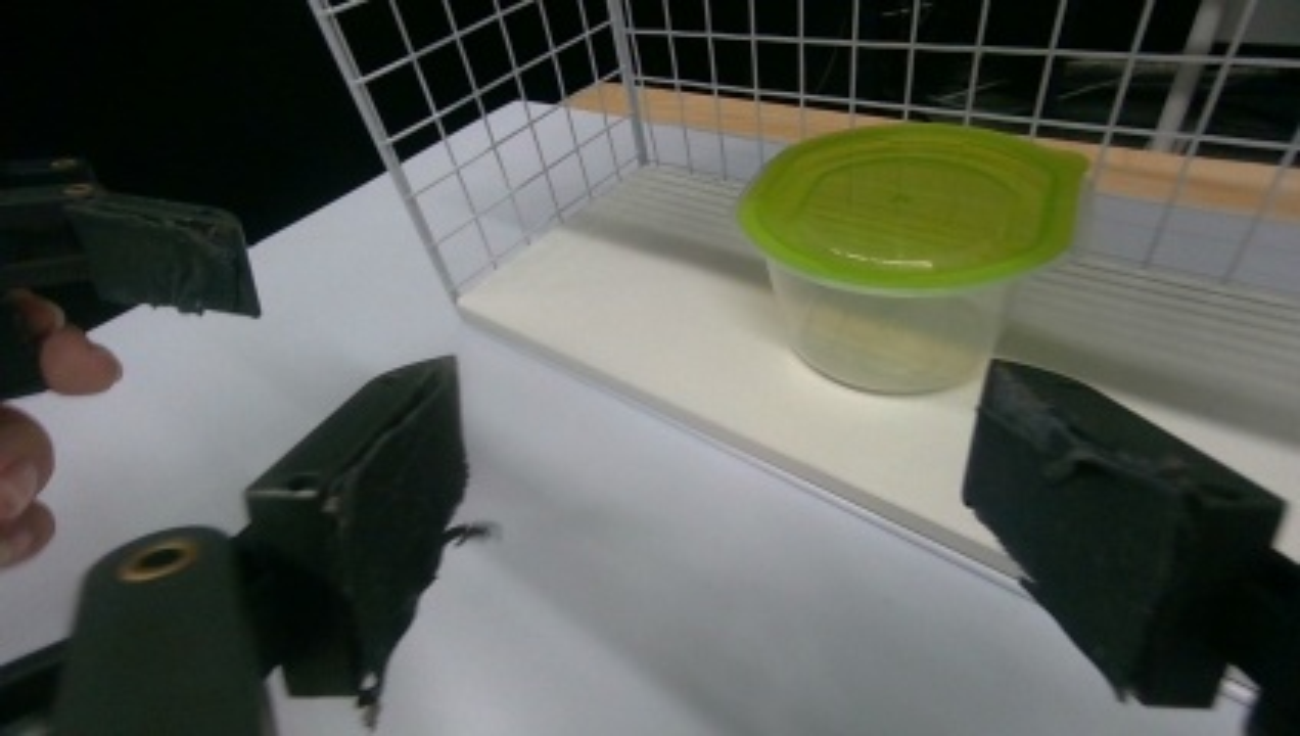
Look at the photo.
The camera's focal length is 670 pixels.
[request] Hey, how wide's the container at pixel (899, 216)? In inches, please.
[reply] 3
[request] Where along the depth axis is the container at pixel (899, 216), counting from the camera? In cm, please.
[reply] 22
